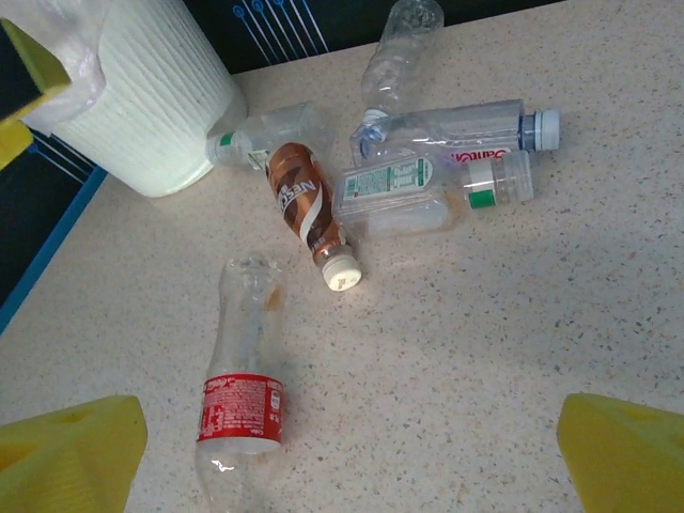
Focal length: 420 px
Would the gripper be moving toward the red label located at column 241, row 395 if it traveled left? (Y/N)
Y
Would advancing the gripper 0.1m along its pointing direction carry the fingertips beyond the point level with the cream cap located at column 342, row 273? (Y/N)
N
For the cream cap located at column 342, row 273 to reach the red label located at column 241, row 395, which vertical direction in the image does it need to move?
down
